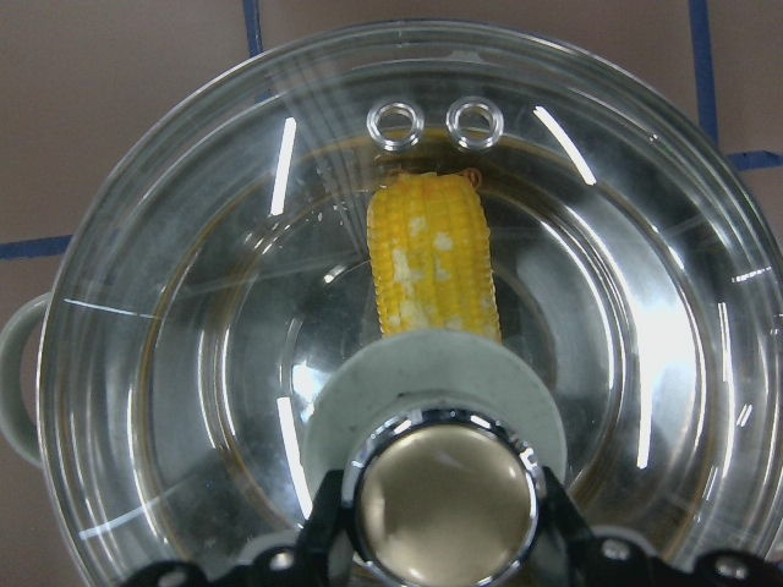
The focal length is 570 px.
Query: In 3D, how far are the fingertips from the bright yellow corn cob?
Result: I estimate 10.2 cm.
